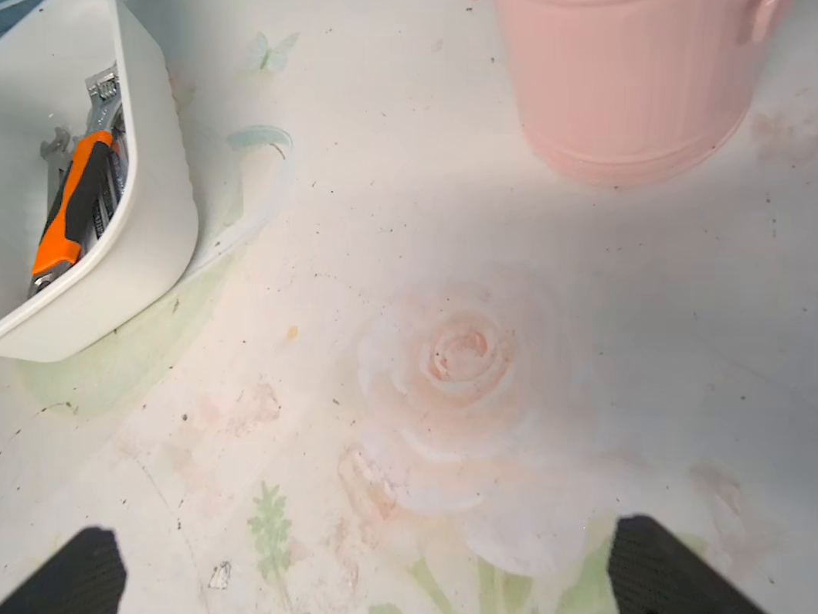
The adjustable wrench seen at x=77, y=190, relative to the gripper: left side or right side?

That's left.

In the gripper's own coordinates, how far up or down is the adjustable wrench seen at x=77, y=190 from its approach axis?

It's 37 millimetres down.

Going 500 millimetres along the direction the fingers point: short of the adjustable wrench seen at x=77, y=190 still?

no

